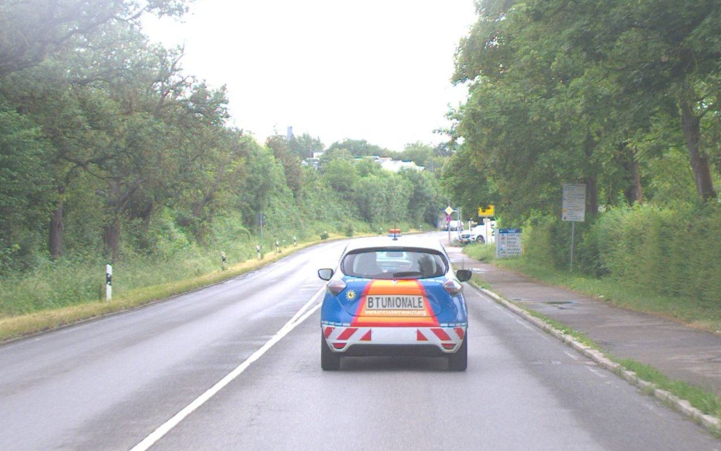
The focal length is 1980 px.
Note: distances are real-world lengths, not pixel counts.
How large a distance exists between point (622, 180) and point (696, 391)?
166 feet

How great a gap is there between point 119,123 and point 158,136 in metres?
1.62

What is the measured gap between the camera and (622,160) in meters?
59.1

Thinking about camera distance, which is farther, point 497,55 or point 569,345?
point 497,55

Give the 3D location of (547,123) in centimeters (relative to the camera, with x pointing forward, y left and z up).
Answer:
(6301, -596, 321)

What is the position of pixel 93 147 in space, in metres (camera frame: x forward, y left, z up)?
(56.11, 7.51, 2.16)

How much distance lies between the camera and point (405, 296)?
71.6 feet

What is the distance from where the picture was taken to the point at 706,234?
41777 millimetres

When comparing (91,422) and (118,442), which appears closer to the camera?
(118,442)

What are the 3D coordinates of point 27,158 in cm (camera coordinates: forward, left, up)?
(4996, 834, 165)

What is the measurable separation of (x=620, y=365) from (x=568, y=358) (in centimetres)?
128

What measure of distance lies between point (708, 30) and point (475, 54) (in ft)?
112

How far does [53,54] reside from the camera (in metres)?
45.1

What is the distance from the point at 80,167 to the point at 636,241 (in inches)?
728

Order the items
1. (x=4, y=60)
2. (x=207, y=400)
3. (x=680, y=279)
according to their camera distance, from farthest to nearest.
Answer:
1. (x=680, y=279)
2. (x=4, y=60)
3. (x=207, y=400)

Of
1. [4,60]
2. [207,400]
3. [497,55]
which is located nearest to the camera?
[207,400]

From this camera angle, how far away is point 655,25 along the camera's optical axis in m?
34.6

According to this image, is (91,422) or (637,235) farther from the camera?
(637,235)

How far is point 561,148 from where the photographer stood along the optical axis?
6589cm

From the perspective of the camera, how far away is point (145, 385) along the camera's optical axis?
20.3m

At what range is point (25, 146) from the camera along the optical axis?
49.9 m

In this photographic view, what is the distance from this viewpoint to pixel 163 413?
55.7ft

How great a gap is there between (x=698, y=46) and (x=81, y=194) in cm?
3306
